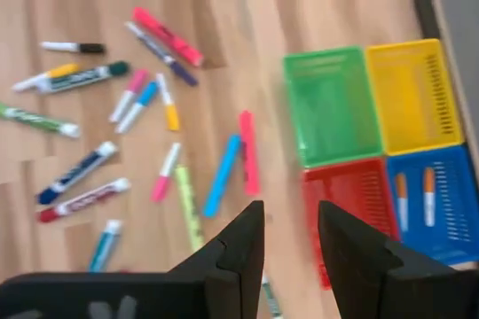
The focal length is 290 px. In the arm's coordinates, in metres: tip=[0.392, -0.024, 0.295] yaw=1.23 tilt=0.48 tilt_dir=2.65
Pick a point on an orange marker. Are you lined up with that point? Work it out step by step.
Orange marker: at (428, 172)
Where the gripper would land: (254, 197)
Offset right in the image ≈ 0.262 m
Offset up in the image ≈ 0.038 m
Image right, in the arm's axes = (cos(yaw), sin(yaw)) = (cos(1.23), sin(1.23)) = (0.334, 0.942)
Image up, in the arm's axes = (-sin(yaw), cos(yaw)) = (-0.942, 0.334)
Move = offset right · image right + offset up · image up = 0.262 · (0.334, 0.942) + 0.038 · (-0.942, 0.334) = (0.052, 0.259) m
Goal = tip + move = (0.392, -0.024) + (0.052, 0.259) = (0.444, 0.235) m
Length of the move = √(0.052² + 0.259²) = 0.264 m
Lined up (within 0.02 m)? 0.264 ≥ 0.02, so no
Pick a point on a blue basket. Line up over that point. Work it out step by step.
Blue basket: at (452, 242)
Where the gripper would land: (254, 197)
Offset right in the image ≈ 0.292 m
Offset up in the image ≈ -0.065 m
Image right, in the arm's axes = (cos(yaw), sin(yaw)) = (cos(1.23), sin(1.23)) = (0.334, 0.942)
Image up, in the arm's axes = (-sin(yaw), cos(yaw)) = (-0.942, 0.334)
Move = offset right · image right + offset up · image up = 0.292 · (0.334, 0.942) + (-0.065) · (-0.942, 0.334) = (0.159, 0.253) m
Goal = tip + move = (0.392, -0.024) + (0.159, 0.253) = (0.551, 0.229) m
Length of the move = √(0.159² + 0.253²) = 0.299 m
Lined up before the move (within 0.02 m)? 0.299 ≥ 0.02, so no
